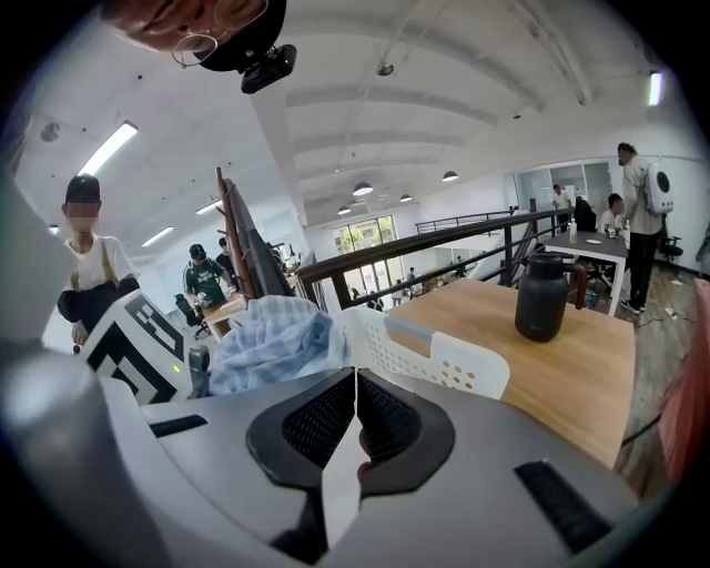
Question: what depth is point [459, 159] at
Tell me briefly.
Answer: Depth: 4.41 metres.

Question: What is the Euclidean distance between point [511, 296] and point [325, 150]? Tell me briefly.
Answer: I'd say 4.57 metres.

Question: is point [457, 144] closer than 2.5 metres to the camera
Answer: no

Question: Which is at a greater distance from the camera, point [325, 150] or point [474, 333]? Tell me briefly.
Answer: It would be point [325, 150].

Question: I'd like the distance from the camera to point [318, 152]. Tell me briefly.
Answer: Roughly 3.37 metres.

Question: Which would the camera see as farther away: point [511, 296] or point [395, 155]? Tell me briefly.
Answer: Farther: point [395, 155]

